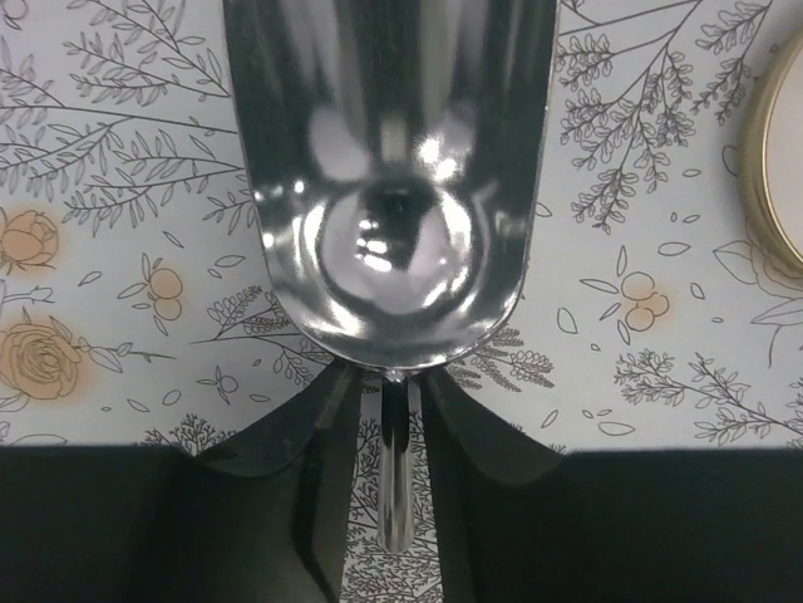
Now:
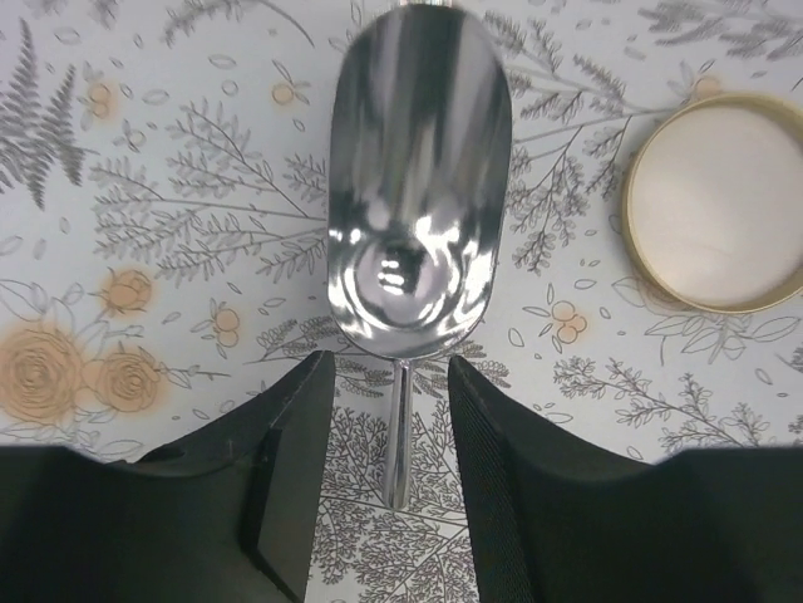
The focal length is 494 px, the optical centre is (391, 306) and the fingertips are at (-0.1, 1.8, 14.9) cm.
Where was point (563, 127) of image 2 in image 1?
[671, 3]
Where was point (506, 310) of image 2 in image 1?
[556, 283]
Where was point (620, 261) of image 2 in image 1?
[730, 217]
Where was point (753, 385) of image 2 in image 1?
out of view
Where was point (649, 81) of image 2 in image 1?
out of view
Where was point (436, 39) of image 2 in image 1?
out of view
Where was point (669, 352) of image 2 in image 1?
[782, 349]
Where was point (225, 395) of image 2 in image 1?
[168, 382]
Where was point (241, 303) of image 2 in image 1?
[184, 261]
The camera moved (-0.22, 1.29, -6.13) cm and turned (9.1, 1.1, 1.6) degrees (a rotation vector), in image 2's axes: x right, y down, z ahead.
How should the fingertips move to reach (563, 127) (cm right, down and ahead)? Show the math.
In image 1: (671, 3)
Lens distortion: small
With the camera's turn undone = (671, 3) rotated by (-9.1, -1.1, -1.6) degrees = (631, 98)
Disparity in x = 631 − 563 = 68 px
Pixels from centre = 631 − 391 = 240 px
Depth = (focal length × move right − pixels from centre × move ahead) / disparity = (494 × (-0.22) − 240 × (-6.13)) / 68 = (-108.68 − (-1471.2)) / 68 = 1362.52 / 68 = 20.0 cm
Right of the camera = (x − centre x) × depth / focal length = (563 − 391) × 20.0 / 494 = 7.0 cm
Down from the camera = (y − centre y) × depth / focal length = (127 − 306) × 20.0 / 494 = -7.2 cm
Offset = (right, down, depth) − fingertips = (7.0, -7.2, 20.0) − (-0.1, 1.8, 14.9) = (7.1, -9.0, 5.1) cm
Between the fingers? no
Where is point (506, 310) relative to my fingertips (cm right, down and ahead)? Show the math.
In image 1: (556, 283)
Lens distortion: small
With the camera's turn undone = (556, 283) rotated by (-9.1, -1.1, -1.6) degrees = (547, 357)
Disparity in y = 357 − 310 = 47 px
Pixels from centre = 357 − 306 = 51 px
Depth = (focal length × move down − pixels from centre × move ahead) / disparity = (494 × 1.29 − 51 × (-6.13)) / 47 = (637.26 − (-312.63)) / 47 = 949.89 / 47 = 20.2 cm
Right of the camera = (x − centre x) × depth / focal length = (506 − 391) × 20.2 / 494 = 4.7 cm
Down from the camera = (y − centre y) × depth / focal length = (310 − 306) × 20.2 / 494 = 0.2 cm
Offset = (right, down, depth) − fingertips = (4.7, 0.2, 20.2) − (-0.1, 1.8, 14.9) = (4.8, -1.6, 5.3) cm
Between the fingers? no
